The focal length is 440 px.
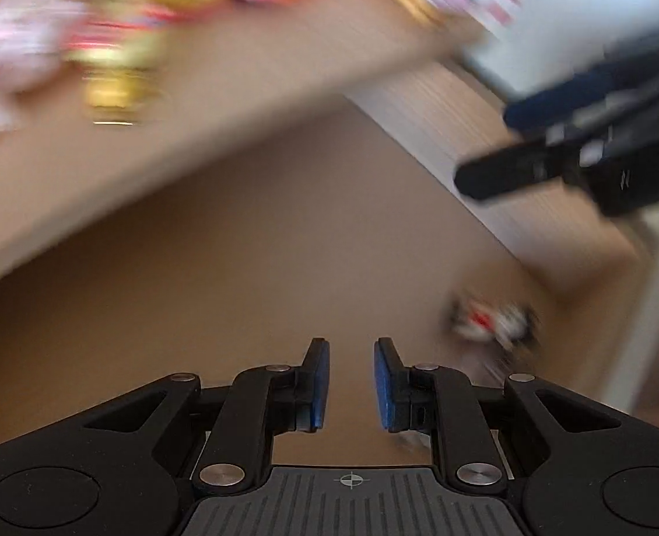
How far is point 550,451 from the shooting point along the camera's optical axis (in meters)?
0.062

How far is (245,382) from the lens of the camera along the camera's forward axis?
0.307 feet

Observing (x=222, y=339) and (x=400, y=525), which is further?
(x=222, y=339)

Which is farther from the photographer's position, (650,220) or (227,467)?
(650,220)

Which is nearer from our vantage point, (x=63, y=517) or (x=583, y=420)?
(x=63, y=517)

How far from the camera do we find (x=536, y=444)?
69 mm

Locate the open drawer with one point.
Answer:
(232, 278)

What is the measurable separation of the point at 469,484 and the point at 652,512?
0.099ft

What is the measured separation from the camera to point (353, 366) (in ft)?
0.962

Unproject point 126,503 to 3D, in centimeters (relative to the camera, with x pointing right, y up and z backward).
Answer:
(-3.0, -3.4, -5.2)

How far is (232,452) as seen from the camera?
0.222 ft

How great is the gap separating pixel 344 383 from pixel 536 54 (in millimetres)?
292

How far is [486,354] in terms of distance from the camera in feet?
1.016

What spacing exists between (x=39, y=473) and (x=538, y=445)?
8.6 centimetres

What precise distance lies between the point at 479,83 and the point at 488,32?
4.6cm

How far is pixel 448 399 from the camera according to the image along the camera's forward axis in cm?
8.6

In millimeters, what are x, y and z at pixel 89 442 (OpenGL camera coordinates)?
(-42, -31, -64)

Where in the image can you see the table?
(262, 50)

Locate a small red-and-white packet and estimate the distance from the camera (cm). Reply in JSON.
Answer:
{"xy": [495, 319], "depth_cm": 30.9}

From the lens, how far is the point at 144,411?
0.083 m
